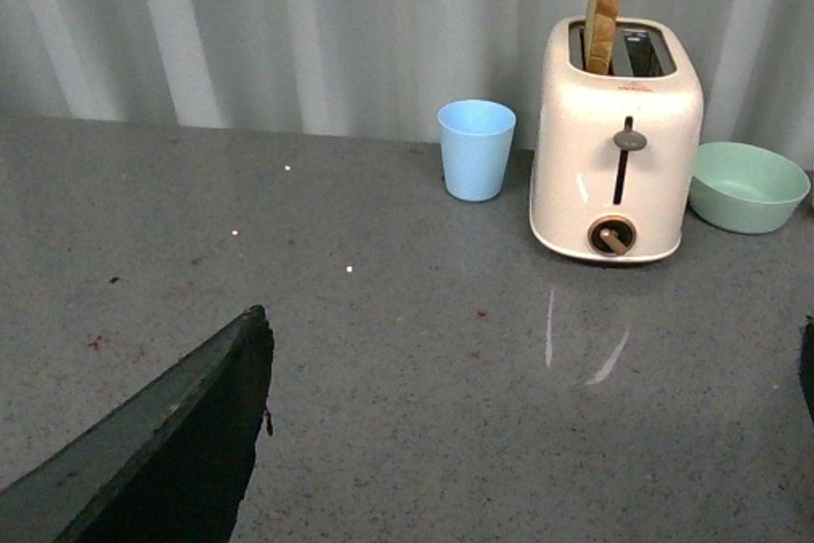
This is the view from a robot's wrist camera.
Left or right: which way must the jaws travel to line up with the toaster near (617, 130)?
Right

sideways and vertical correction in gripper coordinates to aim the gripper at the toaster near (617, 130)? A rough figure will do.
Right: 99 millimetres, then down: 132 millimetres

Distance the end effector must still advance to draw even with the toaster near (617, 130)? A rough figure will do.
371 millimetres

